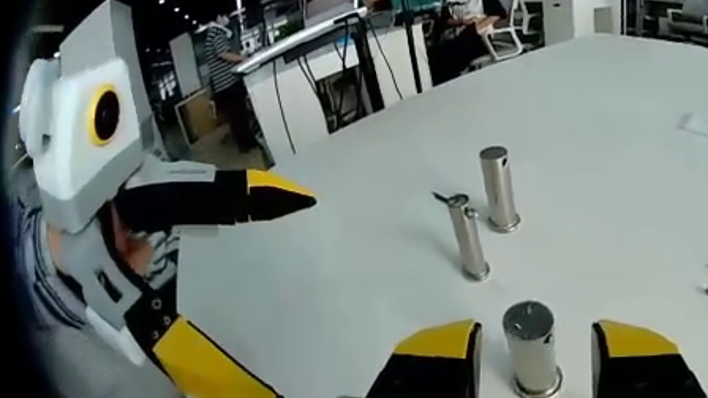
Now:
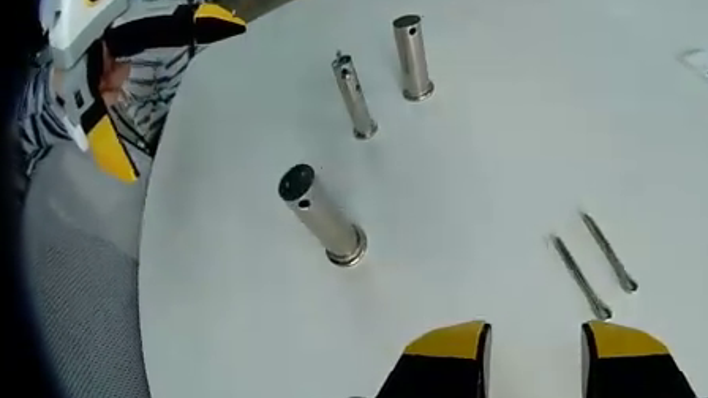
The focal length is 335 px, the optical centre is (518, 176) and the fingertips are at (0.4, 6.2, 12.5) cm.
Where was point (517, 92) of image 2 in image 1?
[590, 197]
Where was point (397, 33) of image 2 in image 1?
[485, 166]
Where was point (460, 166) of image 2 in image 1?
[592, 271]
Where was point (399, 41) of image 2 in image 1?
[486, 174]
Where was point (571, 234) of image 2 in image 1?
out of view
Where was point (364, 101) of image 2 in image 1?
[477, 240]
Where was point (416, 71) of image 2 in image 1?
[504, 202]
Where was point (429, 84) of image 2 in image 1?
[515, 215]
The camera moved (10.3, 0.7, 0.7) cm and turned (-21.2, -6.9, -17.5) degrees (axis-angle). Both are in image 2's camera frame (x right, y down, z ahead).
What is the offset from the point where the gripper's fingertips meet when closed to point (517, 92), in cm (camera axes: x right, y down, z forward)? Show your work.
Same point in image 1: (590, 197)
Lens distortion: small
Without the rotation = (590, 197) rotated by (21.2, 6.9, 17.5) degrees = (646, 100)
Parallax in x = 646 - 517 = 129 px
Pixels from centre = 646 - 518 = 128 px
Depth = (focal length * move right - pixels from centre * move ahead) / parallax = (335 * 10.3 - 128 * 0.7) / 129 = (3450.5 - 89.6) / 129 = 3360.9 / 129 = 26.1 cm
Right of the camera ~ -0.1 cm
Down from the camera ~ -6.7 cm
Offset = (right, down, depth) - fingertips = (-0.1, -6.7, 26.1) - (0.4, 6.2, 12.5) = (-0.5, -12.9, 13.6) cm
Would the fingertips close on that exact spot? no
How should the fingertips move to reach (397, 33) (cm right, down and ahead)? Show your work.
Same point in image 1: (485, 166)
Lens distortion: too large to triangulate
Depth ~ 20.0 cm
Right of the camera ~ -8.1 cm
Down from the camera ~ -9.6 cm
Offset = (right, down, depth) - fingertips = (-8.1, -9.6, 20.0) - (0.4, 6.2, 12.5) = (-8.5, -15.8, 7.5) cm
Would the fingertips close on that exact spot? no
